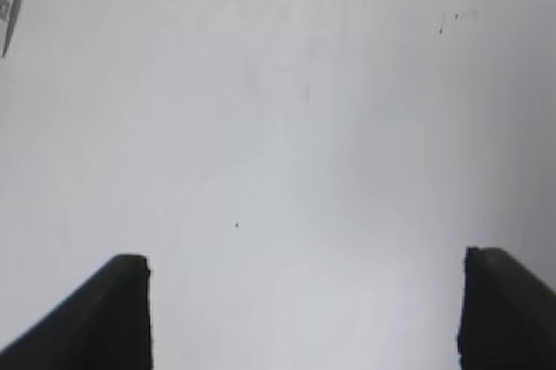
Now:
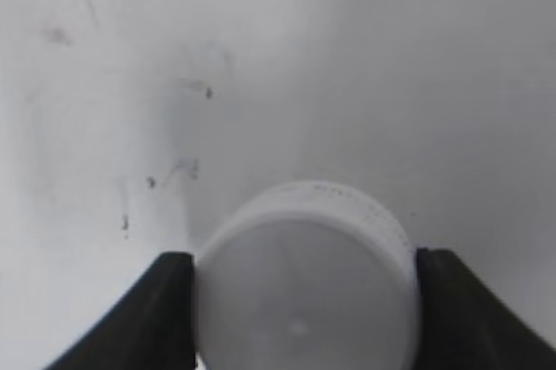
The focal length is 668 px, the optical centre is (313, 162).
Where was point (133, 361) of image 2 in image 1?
on the gripper
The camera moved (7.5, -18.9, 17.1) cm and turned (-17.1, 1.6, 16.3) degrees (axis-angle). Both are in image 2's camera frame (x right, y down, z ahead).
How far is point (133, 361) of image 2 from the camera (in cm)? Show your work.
Match in image 1: it moves with the camera, so can't triangulate
Estimated depth: about 8.3 cm
